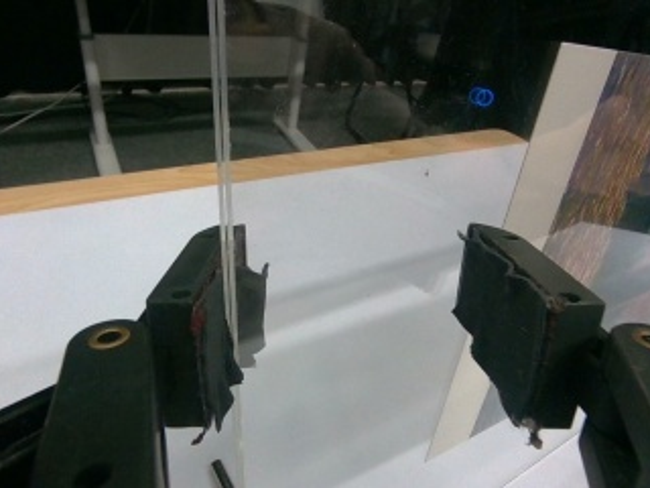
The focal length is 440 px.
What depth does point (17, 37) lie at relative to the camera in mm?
1637

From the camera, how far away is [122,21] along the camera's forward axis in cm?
157.1

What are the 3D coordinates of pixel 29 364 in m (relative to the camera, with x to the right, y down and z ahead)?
(-0.152, 0.062, 0.221)

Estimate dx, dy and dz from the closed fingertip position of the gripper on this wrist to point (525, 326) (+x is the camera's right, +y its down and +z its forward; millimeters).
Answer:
(29, 13, -32)

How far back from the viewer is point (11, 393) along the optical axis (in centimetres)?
20.8

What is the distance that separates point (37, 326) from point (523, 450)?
0.890 ft

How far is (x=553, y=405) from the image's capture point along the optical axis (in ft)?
0.253

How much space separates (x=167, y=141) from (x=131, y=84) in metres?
0.402

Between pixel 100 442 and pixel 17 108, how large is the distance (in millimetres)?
2150

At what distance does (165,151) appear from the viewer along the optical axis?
1696 mm

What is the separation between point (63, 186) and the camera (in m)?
0.379

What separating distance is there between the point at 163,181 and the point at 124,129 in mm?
1578

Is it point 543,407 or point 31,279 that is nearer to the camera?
point 543,407

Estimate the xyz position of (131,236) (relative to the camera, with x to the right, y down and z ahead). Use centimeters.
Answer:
(-14.0, -0.5, 31.3)

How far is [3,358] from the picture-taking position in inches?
8.72

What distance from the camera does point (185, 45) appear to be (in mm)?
1610

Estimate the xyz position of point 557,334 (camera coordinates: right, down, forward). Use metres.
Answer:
(0.038, 0.015, 0.073)

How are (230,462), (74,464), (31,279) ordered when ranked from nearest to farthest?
(74,464), (230,462), (31,279)

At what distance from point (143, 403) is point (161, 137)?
1.896m

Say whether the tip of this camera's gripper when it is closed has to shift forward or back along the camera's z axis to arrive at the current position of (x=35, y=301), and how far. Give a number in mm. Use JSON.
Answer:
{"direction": "forward", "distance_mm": 141}

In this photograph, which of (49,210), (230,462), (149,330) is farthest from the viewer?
(49,210)

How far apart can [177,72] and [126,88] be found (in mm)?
419

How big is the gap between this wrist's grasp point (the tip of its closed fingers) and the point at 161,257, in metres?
0.223

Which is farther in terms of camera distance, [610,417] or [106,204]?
[106,204]

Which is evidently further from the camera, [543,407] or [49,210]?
[49,210]

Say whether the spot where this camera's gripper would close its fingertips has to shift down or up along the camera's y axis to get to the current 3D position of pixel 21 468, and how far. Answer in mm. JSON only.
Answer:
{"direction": "down", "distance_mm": 28}

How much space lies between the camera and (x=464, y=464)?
0.721 feet
